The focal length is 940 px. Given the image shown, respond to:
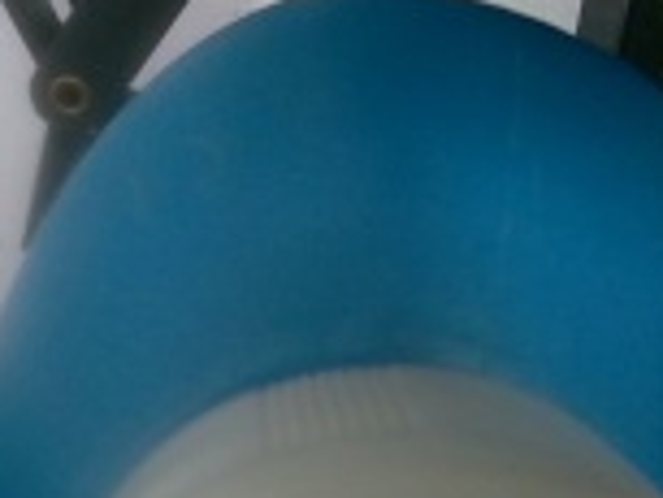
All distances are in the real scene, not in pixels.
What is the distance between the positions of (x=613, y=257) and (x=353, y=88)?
0.92 inches

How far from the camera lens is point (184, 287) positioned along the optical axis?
7.0 cm

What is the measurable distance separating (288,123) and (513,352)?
24 mm

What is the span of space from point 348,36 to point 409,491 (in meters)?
0.041

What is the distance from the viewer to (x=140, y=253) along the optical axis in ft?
0.236

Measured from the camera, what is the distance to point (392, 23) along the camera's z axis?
0.259 ft

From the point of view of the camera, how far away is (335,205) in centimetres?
7.1

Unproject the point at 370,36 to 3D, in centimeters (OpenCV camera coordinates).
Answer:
(0.3, -1.7, 7.8)

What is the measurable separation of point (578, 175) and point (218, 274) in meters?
0.029

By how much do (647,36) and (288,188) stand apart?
0.282ft

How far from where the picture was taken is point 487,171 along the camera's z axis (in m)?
0.074

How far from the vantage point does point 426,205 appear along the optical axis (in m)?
0.072

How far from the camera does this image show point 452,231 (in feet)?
0.234

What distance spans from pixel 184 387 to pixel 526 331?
0.025m

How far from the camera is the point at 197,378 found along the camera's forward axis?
0.068 metres

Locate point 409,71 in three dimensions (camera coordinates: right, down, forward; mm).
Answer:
(6, -14, 76)

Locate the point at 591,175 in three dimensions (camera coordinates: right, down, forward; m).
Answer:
(0.019, -0.006, 0.077)

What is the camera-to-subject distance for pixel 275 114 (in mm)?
74
